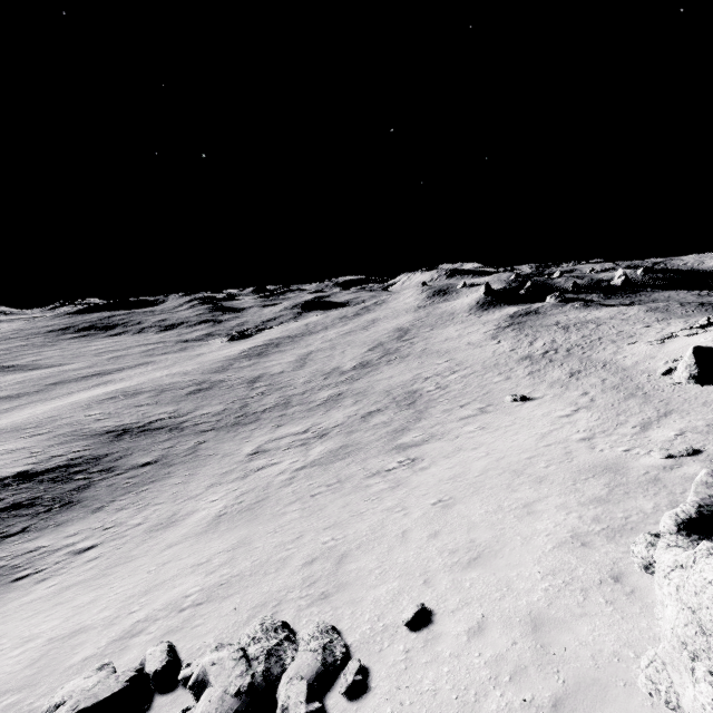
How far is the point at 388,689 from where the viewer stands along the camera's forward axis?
6.54 m

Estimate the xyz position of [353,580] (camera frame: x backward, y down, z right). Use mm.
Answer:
(-10156, 6395, -79)

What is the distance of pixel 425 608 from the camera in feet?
27.1

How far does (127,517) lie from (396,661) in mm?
18877

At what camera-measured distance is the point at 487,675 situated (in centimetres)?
627

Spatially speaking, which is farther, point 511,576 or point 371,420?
point 371,420

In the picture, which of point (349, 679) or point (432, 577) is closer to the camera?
point (349, 679)

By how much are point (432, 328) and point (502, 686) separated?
206 feet

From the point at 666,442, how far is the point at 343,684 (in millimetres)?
15572

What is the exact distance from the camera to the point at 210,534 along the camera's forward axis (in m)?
16.1

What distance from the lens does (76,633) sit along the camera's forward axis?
11.0m

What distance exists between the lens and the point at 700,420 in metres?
16.3

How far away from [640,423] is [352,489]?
14.7 metres

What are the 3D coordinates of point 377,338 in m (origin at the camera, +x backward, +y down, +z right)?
(-67.94, -3.50, 3.93)

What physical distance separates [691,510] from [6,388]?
112m

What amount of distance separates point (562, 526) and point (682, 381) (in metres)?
18.6

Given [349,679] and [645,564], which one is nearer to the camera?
[349,679]

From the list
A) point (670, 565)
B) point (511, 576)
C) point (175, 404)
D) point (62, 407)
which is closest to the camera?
point (670, 565)

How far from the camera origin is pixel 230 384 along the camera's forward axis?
5072 cm

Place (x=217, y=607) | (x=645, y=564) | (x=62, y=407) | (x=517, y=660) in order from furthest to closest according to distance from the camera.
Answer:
1. (x=62, y=407)
2. (x=217, y=607)
3. (x=645, y=564)
4. (x=517, y=660)

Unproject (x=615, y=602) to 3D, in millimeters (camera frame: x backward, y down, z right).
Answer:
(-7109, 4899, 5165)

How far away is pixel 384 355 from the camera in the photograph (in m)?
53.0

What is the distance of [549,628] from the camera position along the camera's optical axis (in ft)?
22.6
